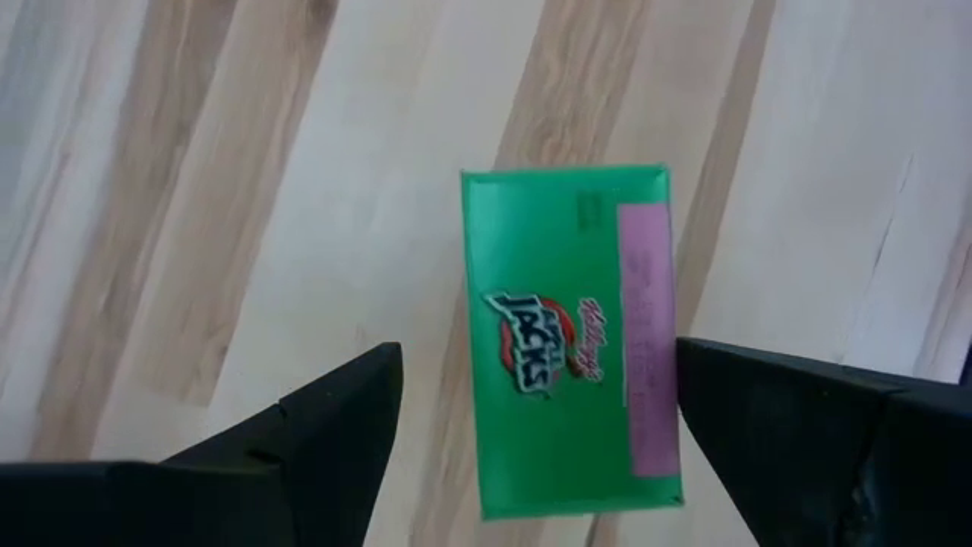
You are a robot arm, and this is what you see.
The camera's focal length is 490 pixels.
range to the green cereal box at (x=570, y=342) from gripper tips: 0.6 inches
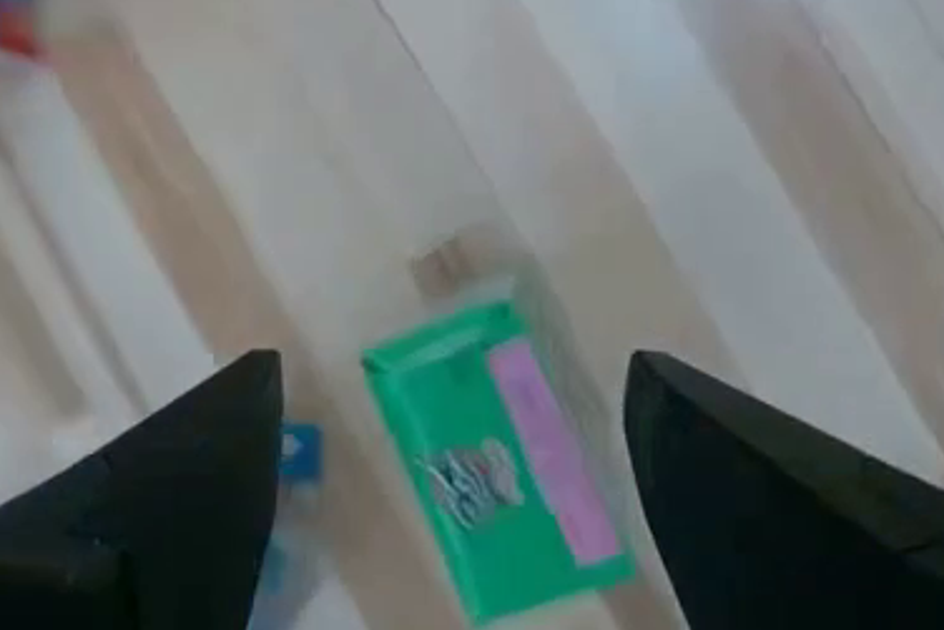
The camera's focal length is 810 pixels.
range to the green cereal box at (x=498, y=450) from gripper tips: 3.2 inches
